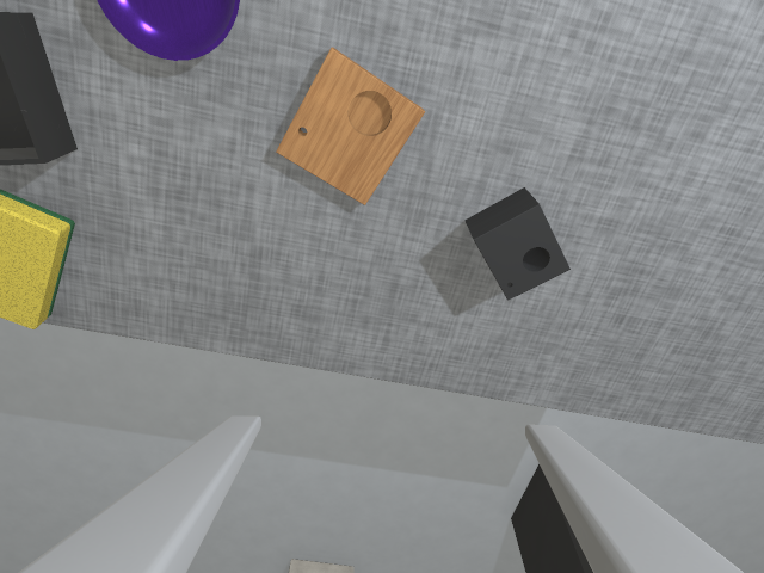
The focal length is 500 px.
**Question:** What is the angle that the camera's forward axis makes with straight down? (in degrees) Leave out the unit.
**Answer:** 28

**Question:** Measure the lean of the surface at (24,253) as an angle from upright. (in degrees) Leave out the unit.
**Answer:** 90

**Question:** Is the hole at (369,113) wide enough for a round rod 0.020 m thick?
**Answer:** Yep

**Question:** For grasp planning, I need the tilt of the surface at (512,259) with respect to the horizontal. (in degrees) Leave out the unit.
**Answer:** 0

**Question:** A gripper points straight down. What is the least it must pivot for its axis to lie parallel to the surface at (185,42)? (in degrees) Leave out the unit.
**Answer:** 49

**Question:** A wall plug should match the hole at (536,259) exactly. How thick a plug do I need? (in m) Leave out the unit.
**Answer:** 0.021

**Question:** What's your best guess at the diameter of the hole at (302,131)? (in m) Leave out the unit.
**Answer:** 0.007

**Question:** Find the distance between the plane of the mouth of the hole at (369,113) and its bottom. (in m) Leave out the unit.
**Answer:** 0.007

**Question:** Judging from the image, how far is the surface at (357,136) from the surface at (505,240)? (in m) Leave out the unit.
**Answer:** 0.137

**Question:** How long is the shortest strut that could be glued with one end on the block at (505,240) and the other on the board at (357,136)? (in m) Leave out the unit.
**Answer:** 0.080

